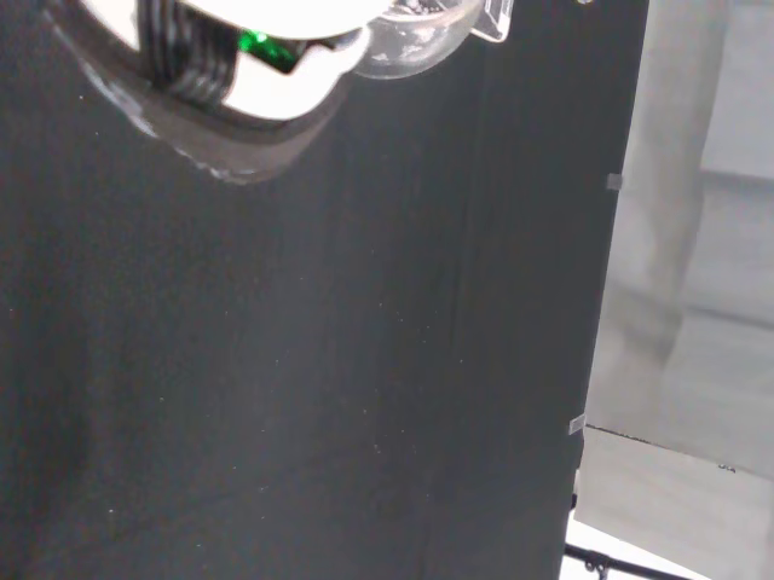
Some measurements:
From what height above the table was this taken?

12.9 in

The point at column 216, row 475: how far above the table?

0.0 in

